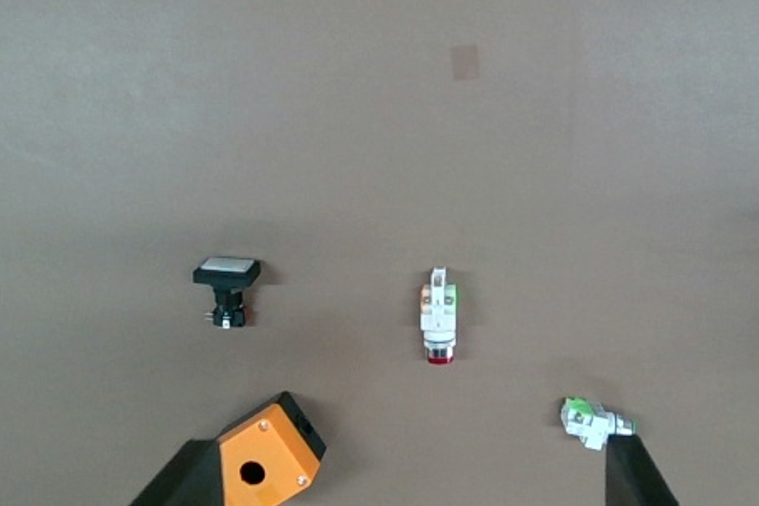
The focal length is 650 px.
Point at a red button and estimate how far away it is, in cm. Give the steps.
Pixel: (439, 315)
Edges: (438, 268), (438, 362)
Size in pixels = 362 - 268 = 94 px
Real size ≈ 8.3 cm
Distance = focal length * real size / size in pixels = 650 * 8.3 / 94 = 57.4 cm
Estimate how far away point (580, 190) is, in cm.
58.2
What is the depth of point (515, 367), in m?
0.60
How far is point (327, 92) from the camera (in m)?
0.57
